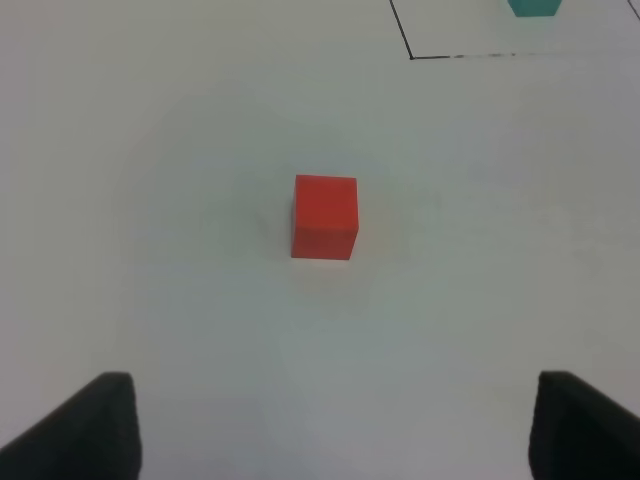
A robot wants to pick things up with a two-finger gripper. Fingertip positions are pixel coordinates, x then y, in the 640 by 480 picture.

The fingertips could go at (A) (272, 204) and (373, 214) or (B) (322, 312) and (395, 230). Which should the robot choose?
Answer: A

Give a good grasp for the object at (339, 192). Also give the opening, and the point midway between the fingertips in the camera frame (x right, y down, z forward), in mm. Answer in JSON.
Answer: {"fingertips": [[278, 224], [367, 227]], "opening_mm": 63, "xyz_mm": [4, 5, 346]}

